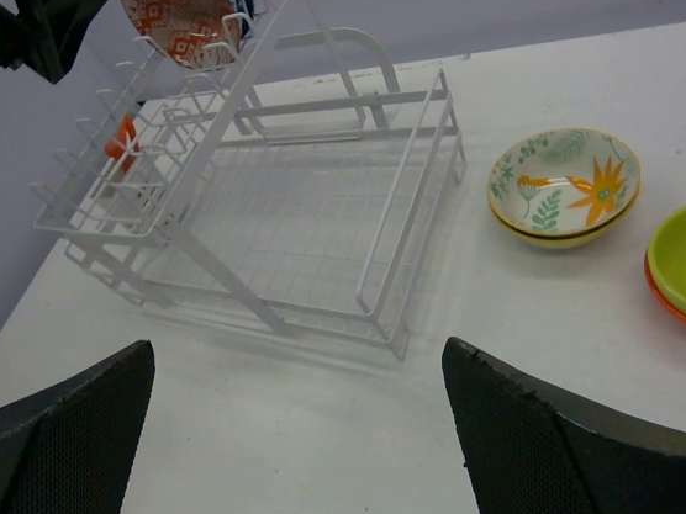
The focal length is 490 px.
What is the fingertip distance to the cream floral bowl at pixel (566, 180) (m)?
Around 0.42 m.

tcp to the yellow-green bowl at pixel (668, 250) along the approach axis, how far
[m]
Around 0.17 m.

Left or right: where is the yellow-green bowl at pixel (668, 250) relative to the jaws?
Right.

